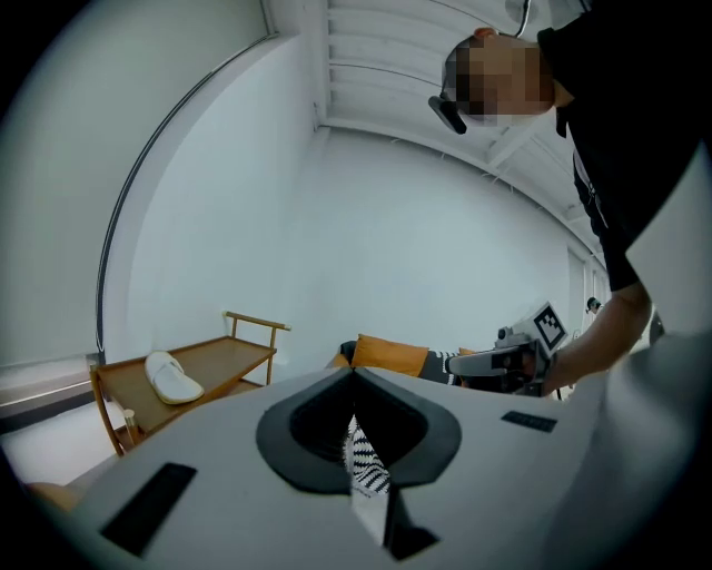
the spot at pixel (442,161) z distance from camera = 139 centimetres
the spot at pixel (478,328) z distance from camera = 128 centimetres
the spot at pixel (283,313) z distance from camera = 122 centimetres
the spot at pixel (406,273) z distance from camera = 130 centimetres
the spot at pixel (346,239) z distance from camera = 130 centimetres
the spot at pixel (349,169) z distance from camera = 135 centimetres
